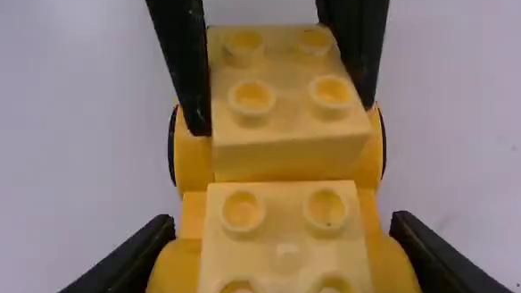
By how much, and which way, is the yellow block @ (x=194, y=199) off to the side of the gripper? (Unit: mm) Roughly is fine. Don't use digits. Left twenty-three millimetres.
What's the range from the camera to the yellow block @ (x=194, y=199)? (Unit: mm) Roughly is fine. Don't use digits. Eighty-nine millimetres.
